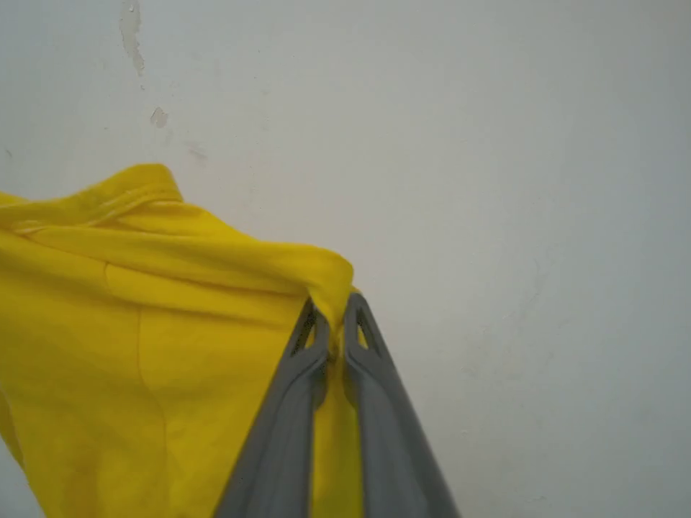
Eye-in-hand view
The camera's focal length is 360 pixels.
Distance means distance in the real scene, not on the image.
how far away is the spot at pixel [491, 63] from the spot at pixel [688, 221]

About 23.7 cm.

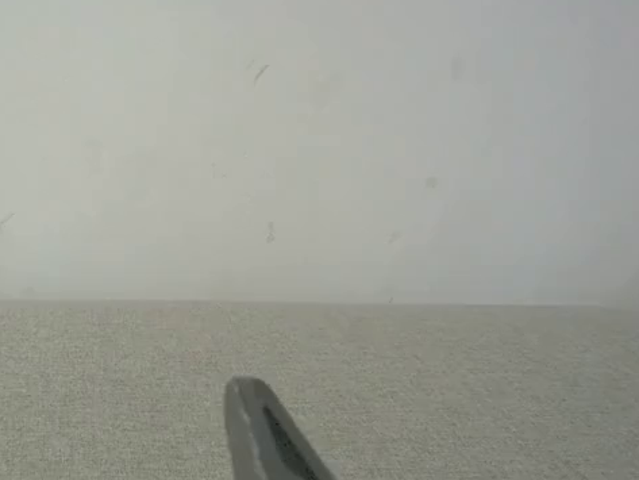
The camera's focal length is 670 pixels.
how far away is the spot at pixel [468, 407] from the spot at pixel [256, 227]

About 26.7 cm.

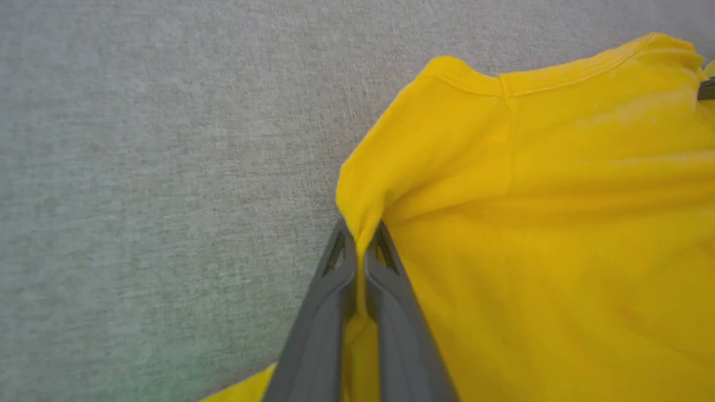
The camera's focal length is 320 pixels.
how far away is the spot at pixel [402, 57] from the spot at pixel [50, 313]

About 14.9 cm.

